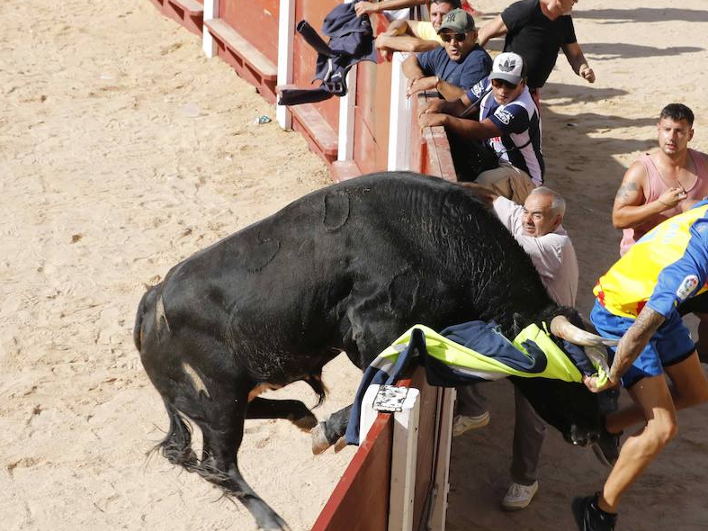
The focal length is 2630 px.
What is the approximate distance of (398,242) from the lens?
29.3 feet

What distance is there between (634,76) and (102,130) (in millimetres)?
5623

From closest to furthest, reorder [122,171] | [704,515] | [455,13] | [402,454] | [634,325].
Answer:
[402,454] < [634,325] < [704,515] < [455,13] < [122,171]

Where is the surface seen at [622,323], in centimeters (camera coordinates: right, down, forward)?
(105, 23, 1030)

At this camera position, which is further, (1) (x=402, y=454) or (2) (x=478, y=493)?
(2) (x=478, y=493)

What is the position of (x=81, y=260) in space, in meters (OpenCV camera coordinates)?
(-1.67, -0.03, 16.14)

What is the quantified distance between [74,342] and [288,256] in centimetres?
498

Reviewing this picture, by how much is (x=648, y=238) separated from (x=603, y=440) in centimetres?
81

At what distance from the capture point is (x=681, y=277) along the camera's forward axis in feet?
30.9

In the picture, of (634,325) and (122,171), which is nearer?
(634,325)

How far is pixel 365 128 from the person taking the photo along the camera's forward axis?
17525 mm

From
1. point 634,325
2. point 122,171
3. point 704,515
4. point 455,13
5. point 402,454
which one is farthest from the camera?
point 122,171

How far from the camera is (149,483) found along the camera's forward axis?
38.4 ft

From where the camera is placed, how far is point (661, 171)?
42.3 ft

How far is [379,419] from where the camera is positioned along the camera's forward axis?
762 cm

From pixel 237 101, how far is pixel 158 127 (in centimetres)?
144

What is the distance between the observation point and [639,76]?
2396 cm

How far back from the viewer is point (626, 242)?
1318cm

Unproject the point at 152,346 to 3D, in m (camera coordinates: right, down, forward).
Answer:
(-0.79, 0.32, 10.35)

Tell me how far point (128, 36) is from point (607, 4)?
611 centimetres

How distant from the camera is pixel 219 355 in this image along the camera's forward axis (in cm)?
997

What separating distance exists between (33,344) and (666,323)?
192 inches

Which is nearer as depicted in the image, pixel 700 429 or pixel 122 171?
pixel 700 429
